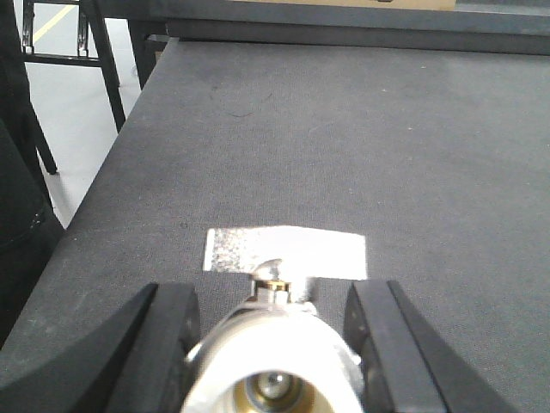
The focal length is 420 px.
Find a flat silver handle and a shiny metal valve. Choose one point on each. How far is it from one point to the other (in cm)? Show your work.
Flat silver handle: pixel (288, 251), depth ≈ 12.1 cm
Shiny metal valve: pixel (275, 345), depth ≈ 8.8 cm
Gap in the image plane ≈ 1.5 cm
Depth gap = 12.1 − 8.8 = 3.3 cm
Total distance = √(gap in the image plane² + depth gap²) = √(1.5² + 3.3²) = 3.6 cm
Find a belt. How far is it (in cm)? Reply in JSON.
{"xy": [344, 129], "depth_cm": 63.9}
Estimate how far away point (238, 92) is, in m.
0.723
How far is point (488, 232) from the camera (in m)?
0.479
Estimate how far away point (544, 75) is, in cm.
77.4
